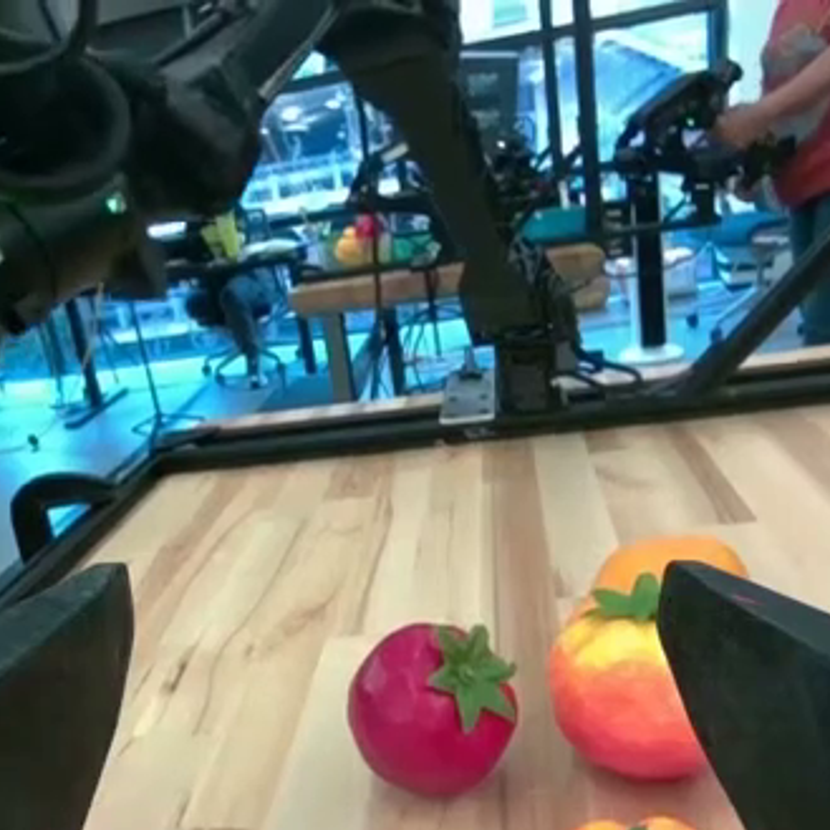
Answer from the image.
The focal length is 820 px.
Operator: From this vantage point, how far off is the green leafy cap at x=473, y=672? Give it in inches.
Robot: 12.7 inches
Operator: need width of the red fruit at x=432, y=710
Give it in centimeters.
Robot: 6.6 centimeters
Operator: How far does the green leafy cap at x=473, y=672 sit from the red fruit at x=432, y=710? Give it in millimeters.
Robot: 24 millimeters
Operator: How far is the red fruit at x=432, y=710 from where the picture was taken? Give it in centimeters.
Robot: 31.2 centimeters
